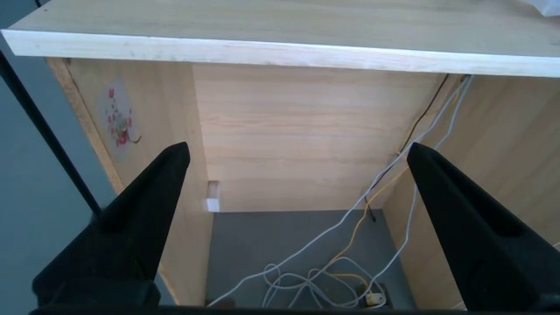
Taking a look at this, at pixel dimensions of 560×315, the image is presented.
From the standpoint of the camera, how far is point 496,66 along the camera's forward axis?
0.253 metres

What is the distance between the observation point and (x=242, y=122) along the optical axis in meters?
0.828

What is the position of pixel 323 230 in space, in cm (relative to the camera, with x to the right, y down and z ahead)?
(18.8, 24.8, 113.8)

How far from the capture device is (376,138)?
0.926 m

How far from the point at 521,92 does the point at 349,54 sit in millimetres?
610

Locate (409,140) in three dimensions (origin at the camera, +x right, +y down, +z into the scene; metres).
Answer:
(0.431, -0.087, 0.929)

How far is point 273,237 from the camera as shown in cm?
110.8

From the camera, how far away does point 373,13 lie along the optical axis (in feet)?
0.857

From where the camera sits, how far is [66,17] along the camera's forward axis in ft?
0.772

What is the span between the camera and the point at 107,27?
0.228 m

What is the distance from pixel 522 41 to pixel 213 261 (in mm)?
1008

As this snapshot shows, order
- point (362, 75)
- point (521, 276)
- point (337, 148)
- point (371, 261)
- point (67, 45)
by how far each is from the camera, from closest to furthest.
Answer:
1. point (521, 276)
2. point (67, 45)
3. point (362, 75)
4. point (337, 148)
5. point (371, 261)

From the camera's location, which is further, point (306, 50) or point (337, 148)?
point (337, 148)

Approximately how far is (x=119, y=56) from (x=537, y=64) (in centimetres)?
36.1

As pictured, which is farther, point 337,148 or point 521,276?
point 337,148

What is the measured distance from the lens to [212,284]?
997mm

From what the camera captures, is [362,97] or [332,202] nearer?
[362,97]

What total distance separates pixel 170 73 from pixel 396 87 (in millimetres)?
586

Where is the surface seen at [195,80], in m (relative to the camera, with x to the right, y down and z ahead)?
(-0.196, -0.213, 0.714)

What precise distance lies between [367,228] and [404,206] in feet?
0.577

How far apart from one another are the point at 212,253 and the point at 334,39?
3.159ft

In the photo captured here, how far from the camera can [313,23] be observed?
0.805ft

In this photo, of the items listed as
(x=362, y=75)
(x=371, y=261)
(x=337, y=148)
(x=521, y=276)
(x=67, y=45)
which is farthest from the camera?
(x=371, y=261)
